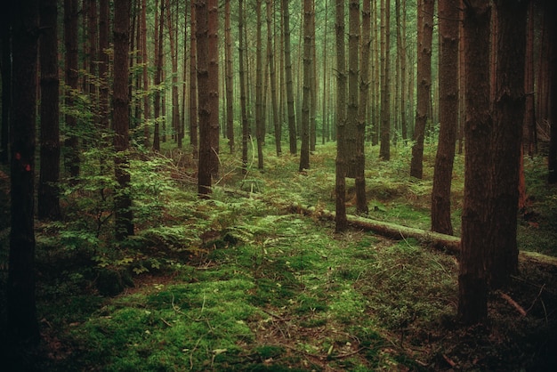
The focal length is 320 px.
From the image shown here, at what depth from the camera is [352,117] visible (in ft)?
27.1

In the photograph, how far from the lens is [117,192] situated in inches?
213

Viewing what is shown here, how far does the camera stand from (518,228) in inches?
307

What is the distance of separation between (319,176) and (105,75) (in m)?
8.13

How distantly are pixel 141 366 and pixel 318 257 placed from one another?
3792 millimetres

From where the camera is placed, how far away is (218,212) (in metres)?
6.59

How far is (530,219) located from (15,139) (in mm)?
10564

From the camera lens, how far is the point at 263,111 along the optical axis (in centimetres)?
2500

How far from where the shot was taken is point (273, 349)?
137 inches

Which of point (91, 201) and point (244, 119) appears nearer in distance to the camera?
point (91, 201)

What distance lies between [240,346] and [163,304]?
1.34 meters

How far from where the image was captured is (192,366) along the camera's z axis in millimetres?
3229

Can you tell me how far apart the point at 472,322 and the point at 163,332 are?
11.6 ft

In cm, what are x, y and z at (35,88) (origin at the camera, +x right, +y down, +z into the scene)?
(-232, -93, 308)

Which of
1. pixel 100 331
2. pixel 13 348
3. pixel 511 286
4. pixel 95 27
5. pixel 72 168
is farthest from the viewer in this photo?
pixel 95 27

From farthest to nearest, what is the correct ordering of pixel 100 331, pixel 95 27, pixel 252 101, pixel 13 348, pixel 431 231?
pixel 252 101, pixel 95 27, pixel 431 231, pixel 100 331, pixel 13 348

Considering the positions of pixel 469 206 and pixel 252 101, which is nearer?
pixel 469 206

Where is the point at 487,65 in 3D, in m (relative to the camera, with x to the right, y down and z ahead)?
(2.46, -1.42, 3.81)

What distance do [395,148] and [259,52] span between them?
977 cm

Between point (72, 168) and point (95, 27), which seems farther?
point (95, 27)

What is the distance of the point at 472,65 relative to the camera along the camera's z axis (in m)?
3.84

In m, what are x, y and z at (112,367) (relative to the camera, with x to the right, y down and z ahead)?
(-1.60, 1.75, 3.12)

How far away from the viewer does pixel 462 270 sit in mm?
3734
